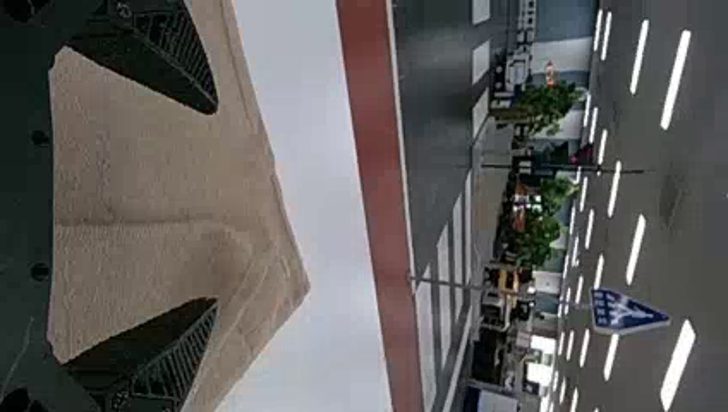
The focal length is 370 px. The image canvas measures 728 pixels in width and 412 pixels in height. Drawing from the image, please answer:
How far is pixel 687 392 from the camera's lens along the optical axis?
3850 millimetres

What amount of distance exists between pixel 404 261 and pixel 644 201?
467.8 cm

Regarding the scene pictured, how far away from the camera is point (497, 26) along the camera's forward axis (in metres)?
8.38

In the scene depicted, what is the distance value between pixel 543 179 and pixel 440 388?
10.05m

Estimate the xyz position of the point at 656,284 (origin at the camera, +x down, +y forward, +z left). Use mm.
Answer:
(1082, 4994, -3970)

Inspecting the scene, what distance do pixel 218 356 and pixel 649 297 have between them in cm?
652.4

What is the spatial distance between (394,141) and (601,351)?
7.31m

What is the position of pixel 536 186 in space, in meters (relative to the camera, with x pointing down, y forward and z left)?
(-0.652, 13.274, -6.173)

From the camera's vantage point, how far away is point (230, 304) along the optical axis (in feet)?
1.06

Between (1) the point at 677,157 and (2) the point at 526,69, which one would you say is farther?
(2) the point at 526,69

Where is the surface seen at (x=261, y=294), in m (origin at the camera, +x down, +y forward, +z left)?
(0.086, 0.354, 0.097)

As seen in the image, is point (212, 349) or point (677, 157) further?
point (677, 157)

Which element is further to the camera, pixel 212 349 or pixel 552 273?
pixel 552 273

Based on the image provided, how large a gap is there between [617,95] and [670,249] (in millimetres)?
5245

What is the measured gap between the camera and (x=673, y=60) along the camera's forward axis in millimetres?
5097

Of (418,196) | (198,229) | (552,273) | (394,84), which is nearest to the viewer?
(198,229)

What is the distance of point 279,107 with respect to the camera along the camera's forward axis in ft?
1.24

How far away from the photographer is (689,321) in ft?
12.75

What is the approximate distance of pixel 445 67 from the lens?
14.552 ft

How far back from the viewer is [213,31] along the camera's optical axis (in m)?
0.29

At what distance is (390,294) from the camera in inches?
128.46

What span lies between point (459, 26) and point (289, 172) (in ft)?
17.41

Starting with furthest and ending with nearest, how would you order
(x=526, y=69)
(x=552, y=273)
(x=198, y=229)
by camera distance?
(x=552, y=273) > (x=526, y=69) > (x=198, y=229)
